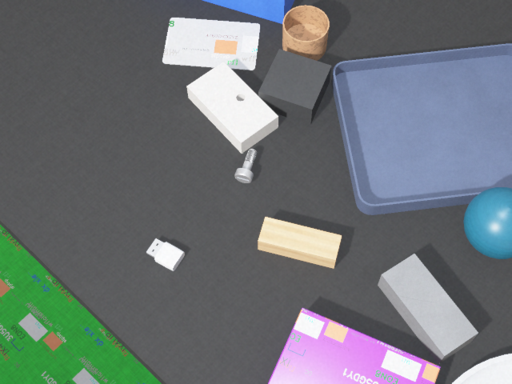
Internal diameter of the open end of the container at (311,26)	39mm
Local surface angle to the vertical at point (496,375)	61 degrees
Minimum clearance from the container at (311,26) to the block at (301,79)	9mm
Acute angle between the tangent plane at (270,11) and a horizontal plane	90 degrees
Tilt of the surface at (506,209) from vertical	82 degrees
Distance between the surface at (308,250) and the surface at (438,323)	114mm
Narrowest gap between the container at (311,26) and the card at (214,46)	23mm
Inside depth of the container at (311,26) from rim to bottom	24mm
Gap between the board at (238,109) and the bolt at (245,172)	5mm
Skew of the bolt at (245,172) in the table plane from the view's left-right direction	73 degrees
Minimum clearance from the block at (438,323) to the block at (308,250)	37mm
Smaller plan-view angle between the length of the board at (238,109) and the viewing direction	39 degrees
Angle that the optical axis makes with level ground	63 degrees
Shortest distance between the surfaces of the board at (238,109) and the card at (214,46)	6mm
